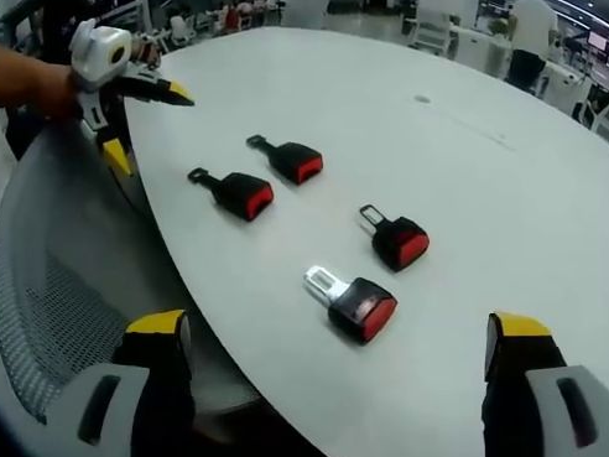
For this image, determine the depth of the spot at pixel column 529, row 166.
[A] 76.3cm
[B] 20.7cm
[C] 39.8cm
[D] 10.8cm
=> [C] 39.8cm
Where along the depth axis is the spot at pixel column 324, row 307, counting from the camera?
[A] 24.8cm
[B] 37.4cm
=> [A] 24.8cm
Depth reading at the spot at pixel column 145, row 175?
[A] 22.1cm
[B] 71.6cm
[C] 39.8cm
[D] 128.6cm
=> [C] 39.8cm
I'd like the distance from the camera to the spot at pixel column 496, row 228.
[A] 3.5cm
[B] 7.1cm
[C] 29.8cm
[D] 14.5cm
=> [C] 29.8cm
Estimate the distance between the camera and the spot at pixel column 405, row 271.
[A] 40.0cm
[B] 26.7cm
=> [B] 26.7cm
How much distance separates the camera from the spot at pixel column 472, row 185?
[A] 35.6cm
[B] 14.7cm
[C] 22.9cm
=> [A] 35.6cm
